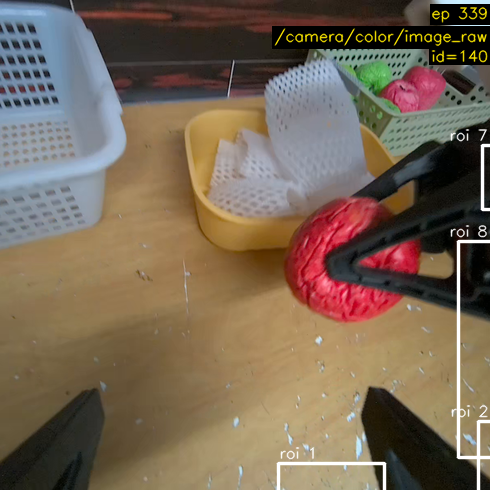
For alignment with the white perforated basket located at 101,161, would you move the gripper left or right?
Going by the photo, left.
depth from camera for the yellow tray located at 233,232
Approximately 10.4 in.
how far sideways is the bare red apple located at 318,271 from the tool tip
My estimate is 2.0 in to the right.
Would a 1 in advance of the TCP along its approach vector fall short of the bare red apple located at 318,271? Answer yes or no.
yes
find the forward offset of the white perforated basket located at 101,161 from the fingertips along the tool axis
Close to 5.5 in.
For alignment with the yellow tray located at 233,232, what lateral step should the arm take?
Roughly 0.2 in to the right for the yellow tray located at 233,232.
